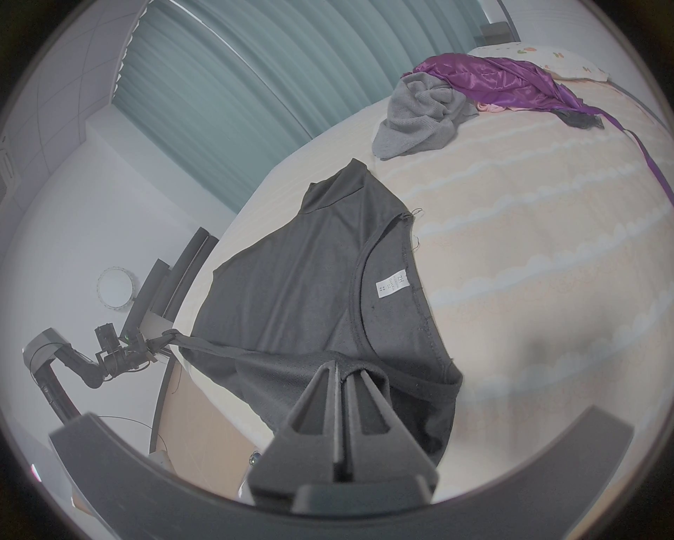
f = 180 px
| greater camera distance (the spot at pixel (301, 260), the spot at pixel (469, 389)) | spot at pixel (301, 260) |
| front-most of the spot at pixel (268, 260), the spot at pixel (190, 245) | spot at pixel (268, 260) |
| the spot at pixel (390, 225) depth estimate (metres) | 0.21 |
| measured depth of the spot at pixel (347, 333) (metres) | 0.16 |
